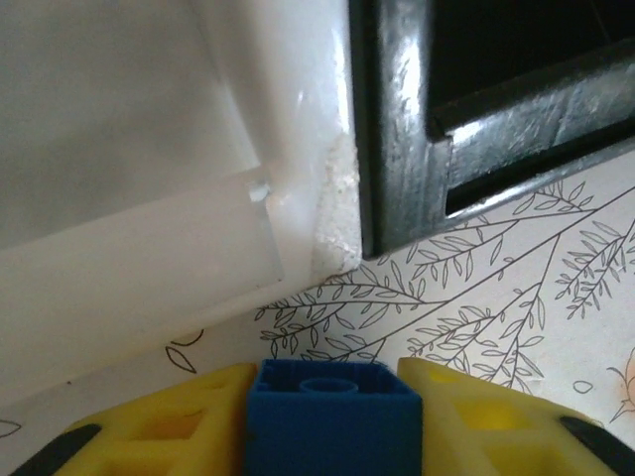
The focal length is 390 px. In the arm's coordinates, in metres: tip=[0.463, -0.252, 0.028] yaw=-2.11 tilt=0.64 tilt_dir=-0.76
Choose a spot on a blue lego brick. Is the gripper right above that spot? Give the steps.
Blue lego brick: pixel (330, 412)
Where the gripper would land: (328, 379)
Offset right in the picture: about -0.004 m
Offset up in the picture: about -0.001 m
Picture right, in the arm's axes = (cos(yaw), sin(yaw)) = (cos(-2.11), sin(-2.11)) = (-0.513, -0.858)
Picture up, in the arm's axes = (-sin(yaw), cos(yaw)) = (0.858, -0.513)
Move = offset right * picture right + offset up * picture up = -0.004 * (-0.513, -0.858) + (-0.001) * (0.858, -0.513) = (0.001, 0.004) m
New position = tip + move = (0.463, -0.252) + (0.001, 0.004) = (0.464, -0.248) m
Distance to move = sqrt(0.001^2 + 0.004^2) = 0.004 m
Lined up (within 0.02 m)? 0.004 < 0.02, so yes
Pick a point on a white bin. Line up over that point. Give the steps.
White bin: pixel (139, 149)
Where the gripper would land: (328, 379)
Offset right in the picture: about -0.046 m
Offset up in the picture: about 0.056 m
Picture right, in the arm's axes = (cos(yaw), sin(yaw)) = (cos(-2.11), sin(-2.11)) = (-0.513, -0.858)
Picture up, in the arm's axes = (-sin(yaw), cos(yaw)) = (0.858, -0.513)
Move = offset right * picture right + offset up * picture up = -0.046 * (-0.513, -0.858) + 0.056 * (0.858, -0.513) = (0.072, 0.011) m
New position = tip + move = (0.463, -0.252) + (0.072, 0.011) = (0.535, -0.241) m
Distance to move = sqrt(0.072^2 + 0.011^2) = 0.073 m
Lined up already (within 0.02 m)? 0.073 >= 0.02, so no
